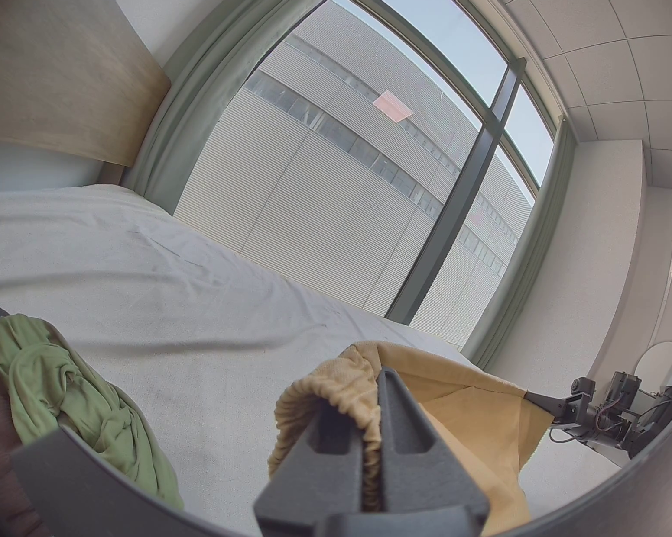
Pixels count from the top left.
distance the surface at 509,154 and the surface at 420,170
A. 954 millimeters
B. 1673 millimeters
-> A.
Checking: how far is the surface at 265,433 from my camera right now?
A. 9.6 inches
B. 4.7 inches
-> A.
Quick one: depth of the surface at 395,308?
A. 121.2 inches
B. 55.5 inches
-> B.
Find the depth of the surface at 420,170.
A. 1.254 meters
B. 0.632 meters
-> A.
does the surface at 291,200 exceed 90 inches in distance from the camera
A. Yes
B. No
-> B.
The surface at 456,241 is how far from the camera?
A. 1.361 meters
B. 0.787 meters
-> A.
